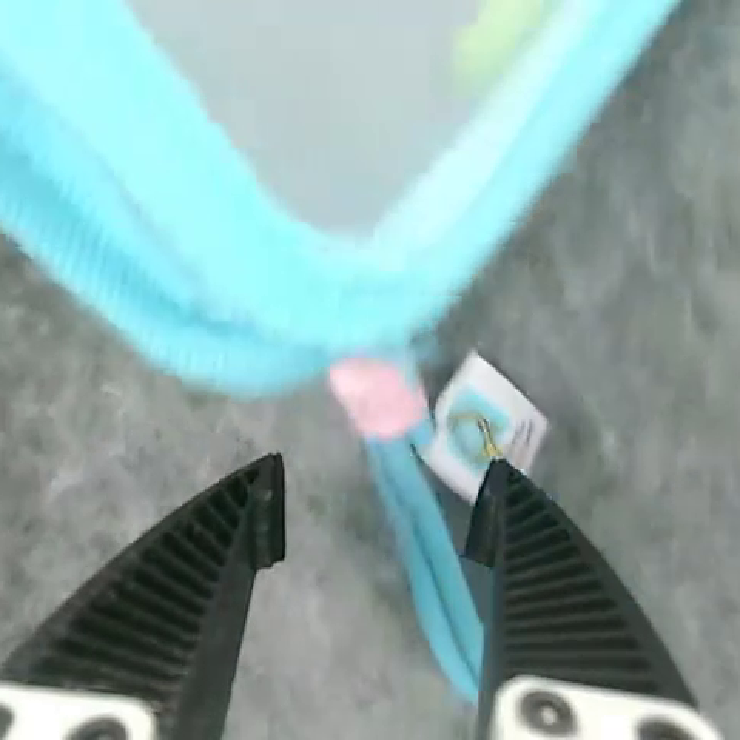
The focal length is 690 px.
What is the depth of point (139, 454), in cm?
15.7
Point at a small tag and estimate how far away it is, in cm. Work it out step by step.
Location: (486, 420)
Edges: (439, 477), (518, 390)
Apparent size = √((518 - 439)² + (477 - 390)²) = 118 px
True size ≈ 2.8 cm
Distance = focal length · true size / apparent size = 690 · 2.8 / 118 = 16.4 cm
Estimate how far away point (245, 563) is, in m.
0.114
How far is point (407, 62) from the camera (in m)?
0.157
